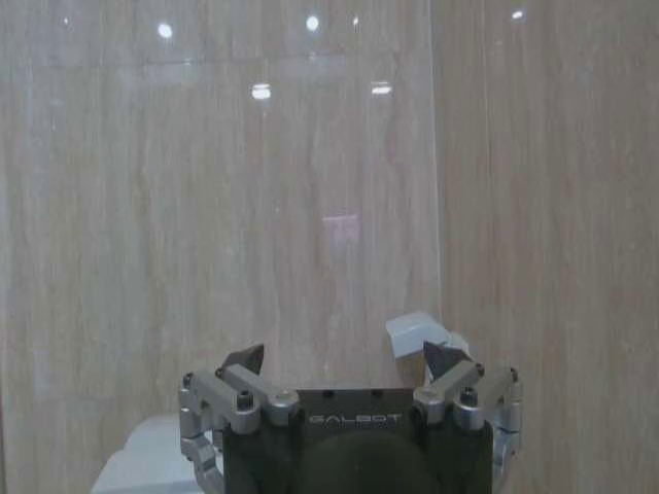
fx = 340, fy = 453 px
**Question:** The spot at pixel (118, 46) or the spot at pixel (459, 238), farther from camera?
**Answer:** spot at pixel (118, 46)

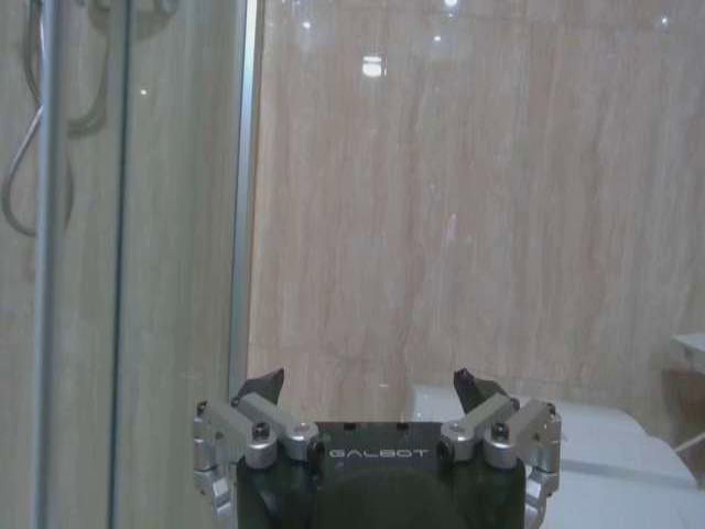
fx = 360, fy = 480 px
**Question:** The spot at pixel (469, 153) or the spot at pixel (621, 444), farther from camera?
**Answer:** spot at pixel (469, 153)

